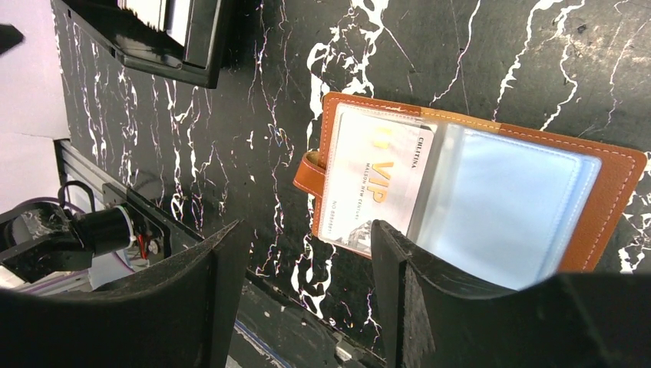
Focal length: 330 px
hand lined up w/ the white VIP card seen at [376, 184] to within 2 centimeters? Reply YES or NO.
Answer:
NO
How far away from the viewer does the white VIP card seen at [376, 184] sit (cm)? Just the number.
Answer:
20.1
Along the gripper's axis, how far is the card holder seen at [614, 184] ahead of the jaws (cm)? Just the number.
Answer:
0.7
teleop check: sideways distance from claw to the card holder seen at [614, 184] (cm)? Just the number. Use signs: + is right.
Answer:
13.1
